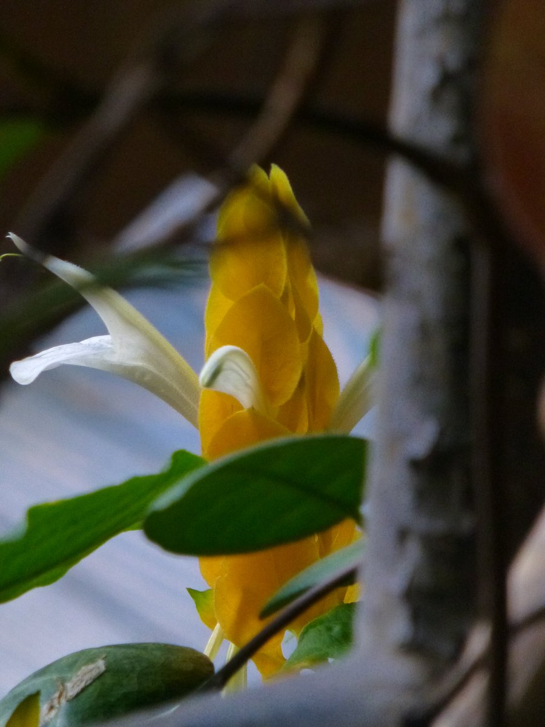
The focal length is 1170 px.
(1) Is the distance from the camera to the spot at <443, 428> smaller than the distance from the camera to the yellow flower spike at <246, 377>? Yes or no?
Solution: Yes
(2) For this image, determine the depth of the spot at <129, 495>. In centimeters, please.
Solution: Approx. 20.5 cm
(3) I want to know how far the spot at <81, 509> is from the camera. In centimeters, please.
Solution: Approx. 20.2 cm
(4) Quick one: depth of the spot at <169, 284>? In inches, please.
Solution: Approx. 5.4 in
